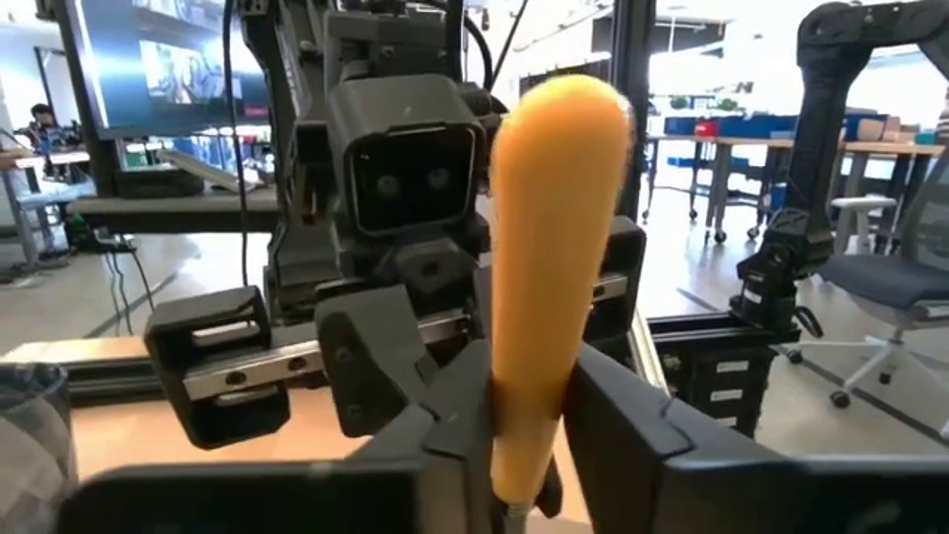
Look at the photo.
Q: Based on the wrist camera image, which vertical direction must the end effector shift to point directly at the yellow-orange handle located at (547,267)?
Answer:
up
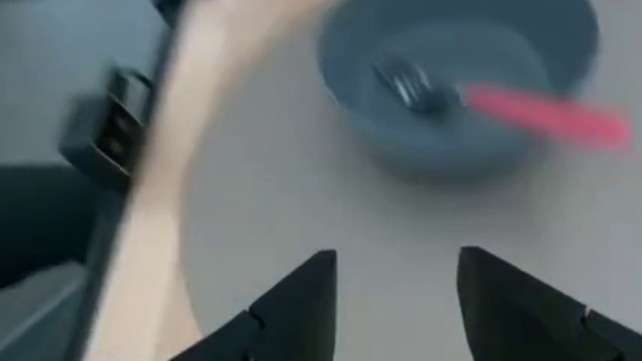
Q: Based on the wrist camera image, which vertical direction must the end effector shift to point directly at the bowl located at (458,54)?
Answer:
up
